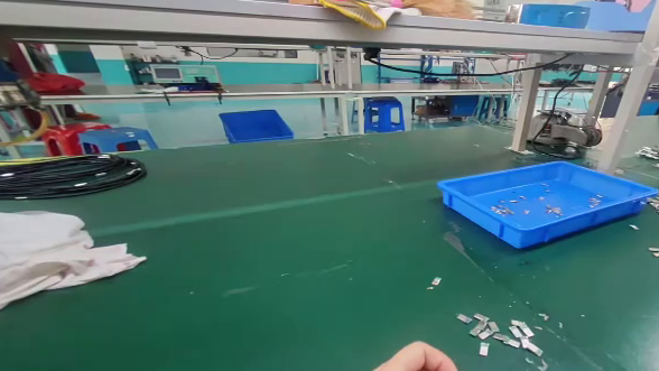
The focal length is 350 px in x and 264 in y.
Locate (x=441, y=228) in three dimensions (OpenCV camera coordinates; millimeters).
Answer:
(198, 103, 588)

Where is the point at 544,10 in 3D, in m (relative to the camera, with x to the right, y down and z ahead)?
(0.399, -0.442, 0.560)

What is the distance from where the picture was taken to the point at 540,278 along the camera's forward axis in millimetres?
421

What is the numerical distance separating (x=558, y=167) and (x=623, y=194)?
0.178 m

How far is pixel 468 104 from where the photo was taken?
4613 mm

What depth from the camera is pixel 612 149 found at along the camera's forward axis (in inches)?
26.58

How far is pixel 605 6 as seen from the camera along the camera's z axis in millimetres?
603

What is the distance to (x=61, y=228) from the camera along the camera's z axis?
24.32 inches

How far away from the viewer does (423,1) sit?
1.588 feet

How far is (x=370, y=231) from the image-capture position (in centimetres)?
59.3

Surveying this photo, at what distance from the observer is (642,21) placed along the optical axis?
549 millimetres

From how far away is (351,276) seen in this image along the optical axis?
1.612 feet

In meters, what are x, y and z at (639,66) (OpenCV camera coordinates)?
(0.631, -0.330, 0.565)
